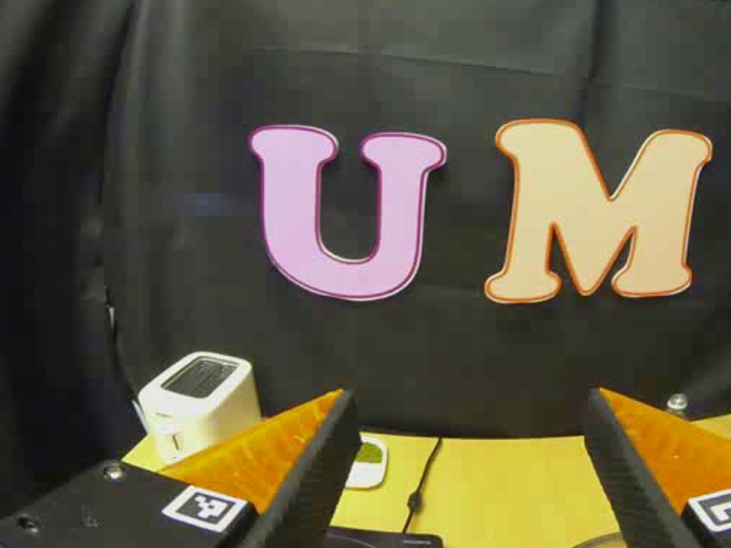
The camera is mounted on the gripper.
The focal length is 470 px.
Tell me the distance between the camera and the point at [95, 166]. 77.6 centimeters
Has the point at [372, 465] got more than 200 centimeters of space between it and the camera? no
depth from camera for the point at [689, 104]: 52.8 centimeters
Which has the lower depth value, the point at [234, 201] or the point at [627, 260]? the point at [627, 260]
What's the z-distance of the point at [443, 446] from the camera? 75.9 centimeters
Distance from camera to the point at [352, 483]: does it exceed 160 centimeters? no
